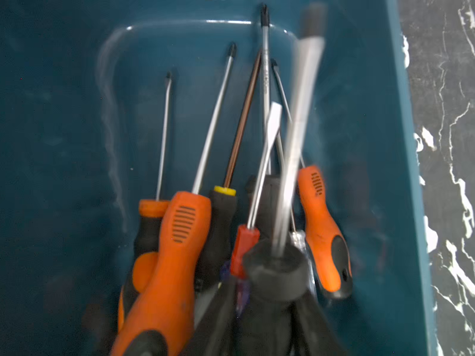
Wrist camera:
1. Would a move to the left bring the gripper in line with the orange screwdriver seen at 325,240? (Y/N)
N
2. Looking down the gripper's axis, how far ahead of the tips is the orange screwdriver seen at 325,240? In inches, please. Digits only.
1.2
